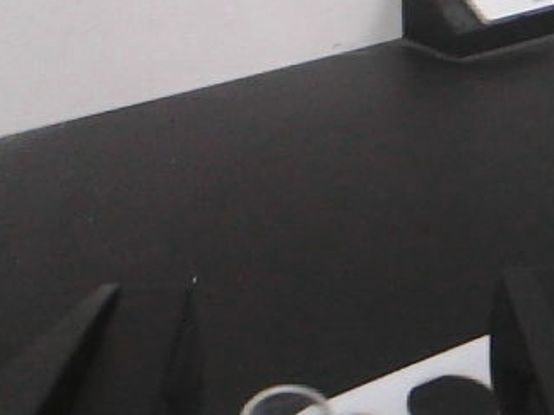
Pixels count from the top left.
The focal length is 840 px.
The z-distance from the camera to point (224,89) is 70.9 cm.
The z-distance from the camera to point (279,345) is 39.8 cm.
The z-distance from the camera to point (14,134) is 66.1 cm.
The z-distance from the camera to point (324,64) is 74.5 cm.
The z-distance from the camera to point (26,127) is 66.5 cm.
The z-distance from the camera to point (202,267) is 46.4 cm.
